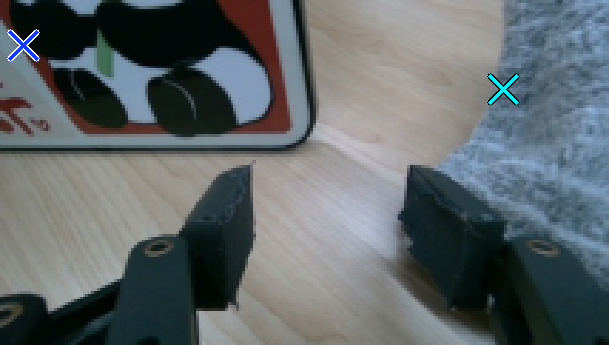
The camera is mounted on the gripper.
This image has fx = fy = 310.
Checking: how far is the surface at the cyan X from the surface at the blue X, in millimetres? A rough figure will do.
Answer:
243
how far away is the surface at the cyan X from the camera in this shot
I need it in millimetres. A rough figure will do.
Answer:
144
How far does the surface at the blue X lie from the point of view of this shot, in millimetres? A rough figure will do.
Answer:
163
